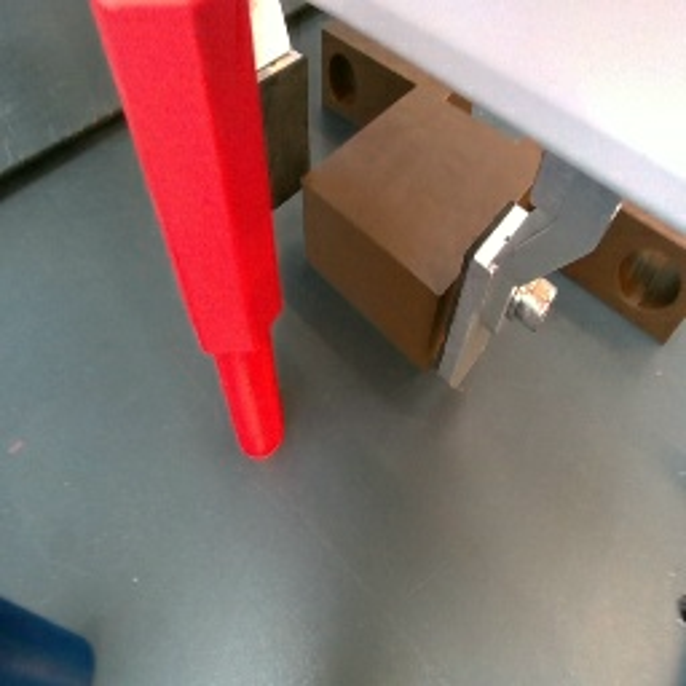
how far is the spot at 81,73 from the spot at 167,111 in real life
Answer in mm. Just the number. 186
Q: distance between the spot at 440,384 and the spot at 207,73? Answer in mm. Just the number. 110
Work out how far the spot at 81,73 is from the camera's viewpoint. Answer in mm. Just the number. 200
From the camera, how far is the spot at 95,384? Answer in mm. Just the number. 144
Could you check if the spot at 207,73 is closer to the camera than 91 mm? Yes
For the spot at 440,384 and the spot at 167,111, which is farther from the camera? spot at 440,384
